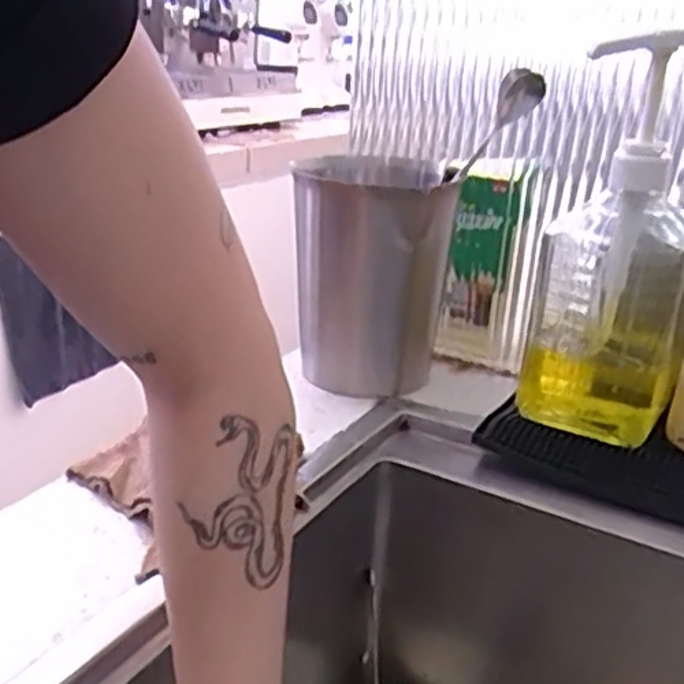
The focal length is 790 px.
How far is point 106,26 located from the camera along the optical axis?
22.5 cm

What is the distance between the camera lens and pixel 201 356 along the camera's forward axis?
0.987ft

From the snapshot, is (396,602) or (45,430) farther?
(45,430)

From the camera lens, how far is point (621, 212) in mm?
571

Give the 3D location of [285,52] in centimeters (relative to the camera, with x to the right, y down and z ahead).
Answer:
(-17.9, -91.0, 249.1)

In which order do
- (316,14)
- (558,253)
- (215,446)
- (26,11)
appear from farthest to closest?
1. (316,14)
2. (558,253)
3. (215,446)
4. (26,11)

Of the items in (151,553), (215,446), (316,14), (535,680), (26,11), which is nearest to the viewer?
(26,11)

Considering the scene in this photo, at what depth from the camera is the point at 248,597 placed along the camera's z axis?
1.120ft

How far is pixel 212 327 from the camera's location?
0.990 ft

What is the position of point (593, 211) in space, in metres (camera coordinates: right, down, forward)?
(0.187, -0.097, 0.592)

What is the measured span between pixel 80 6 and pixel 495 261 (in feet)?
1.803

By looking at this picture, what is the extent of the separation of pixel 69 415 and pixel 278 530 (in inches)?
56.58

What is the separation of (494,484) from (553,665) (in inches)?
7.04

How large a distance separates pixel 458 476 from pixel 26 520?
29.0cm

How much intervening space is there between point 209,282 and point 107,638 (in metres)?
0.206

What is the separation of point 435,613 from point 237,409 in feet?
1.393

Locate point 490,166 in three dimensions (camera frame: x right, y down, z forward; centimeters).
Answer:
(13.1, -15.6, 70.1)

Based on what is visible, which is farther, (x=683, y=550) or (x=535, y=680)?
(x=535, y=680)

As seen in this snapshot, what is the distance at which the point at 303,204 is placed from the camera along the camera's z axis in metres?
0.618

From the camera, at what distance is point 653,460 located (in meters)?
0.556

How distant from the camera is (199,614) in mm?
345

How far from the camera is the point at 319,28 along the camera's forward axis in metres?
2.689

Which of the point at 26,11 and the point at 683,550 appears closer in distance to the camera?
the point at 26,11
